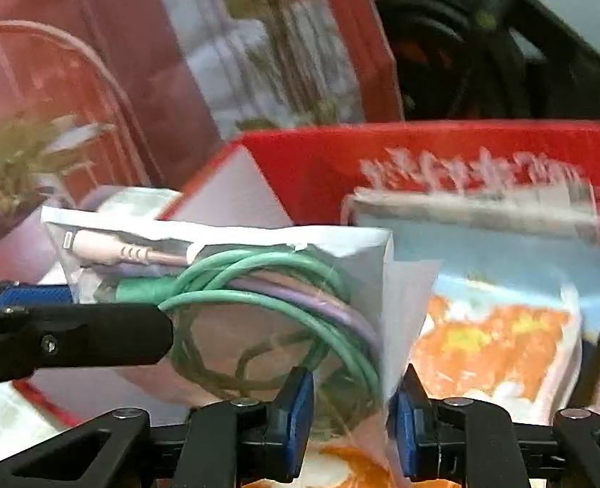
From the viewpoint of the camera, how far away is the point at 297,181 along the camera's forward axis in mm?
366

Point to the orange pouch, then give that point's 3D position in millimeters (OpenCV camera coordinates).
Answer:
(491, 345), at (82, 44, 218)

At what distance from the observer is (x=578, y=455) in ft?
0.227

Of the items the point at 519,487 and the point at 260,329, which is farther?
the point at 260,329

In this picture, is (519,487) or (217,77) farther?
(217,77)

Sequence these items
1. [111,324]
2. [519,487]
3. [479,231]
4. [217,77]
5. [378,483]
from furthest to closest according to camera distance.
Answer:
[217,77]
[479,231]
[378,483]
[111,324]
[519,487]

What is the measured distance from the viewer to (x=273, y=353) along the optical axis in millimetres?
147

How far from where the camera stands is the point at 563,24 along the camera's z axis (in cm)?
80.9

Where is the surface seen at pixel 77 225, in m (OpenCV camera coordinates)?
(-0.075, -0.006, 0.170)

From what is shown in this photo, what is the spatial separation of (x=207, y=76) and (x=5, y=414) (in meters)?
0.537

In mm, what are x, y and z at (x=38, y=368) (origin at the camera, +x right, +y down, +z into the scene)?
(-70, 32, 127)

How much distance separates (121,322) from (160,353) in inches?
0.59

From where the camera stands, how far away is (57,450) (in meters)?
0.077

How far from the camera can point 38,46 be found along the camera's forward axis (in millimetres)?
573

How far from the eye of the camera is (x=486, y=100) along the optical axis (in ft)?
3.282

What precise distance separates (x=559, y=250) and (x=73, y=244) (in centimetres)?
24.8

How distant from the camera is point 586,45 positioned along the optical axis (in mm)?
800

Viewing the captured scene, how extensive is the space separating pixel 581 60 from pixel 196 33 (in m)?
0.548
